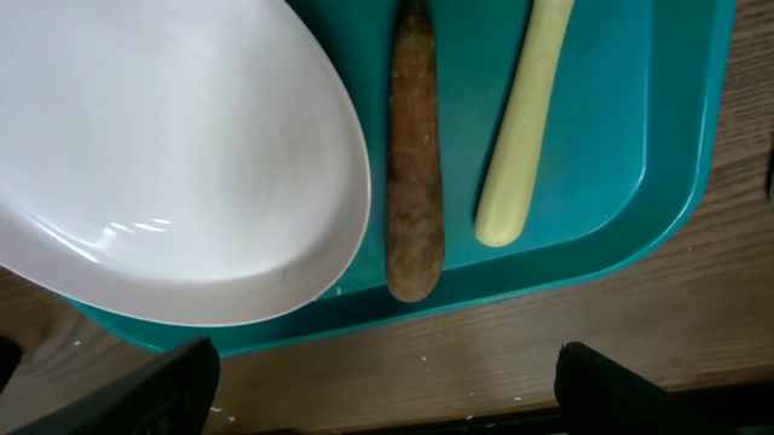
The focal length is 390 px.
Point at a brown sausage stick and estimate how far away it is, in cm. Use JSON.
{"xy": [415, 193], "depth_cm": 14.7}
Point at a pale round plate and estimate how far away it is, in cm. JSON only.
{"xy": [186, 179], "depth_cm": 16.9}
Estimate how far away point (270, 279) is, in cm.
20.0
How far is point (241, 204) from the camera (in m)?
0.177
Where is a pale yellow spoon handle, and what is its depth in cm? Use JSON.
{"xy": [509, 185], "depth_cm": 16.1}
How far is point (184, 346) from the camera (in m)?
0.085
